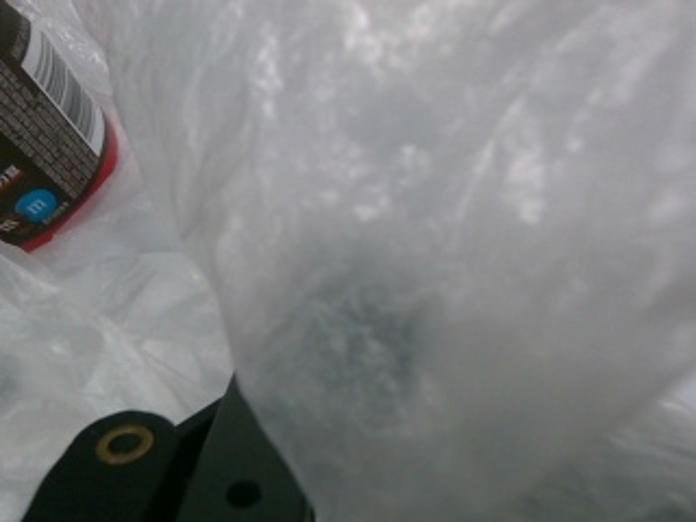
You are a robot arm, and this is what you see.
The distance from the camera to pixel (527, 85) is 18.4 cm.
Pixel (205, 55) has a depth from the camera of 16.7 cm.
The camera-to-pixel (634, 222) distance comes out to 15.9 cm.
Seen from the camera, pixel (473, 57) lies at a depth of 18.6 cm.
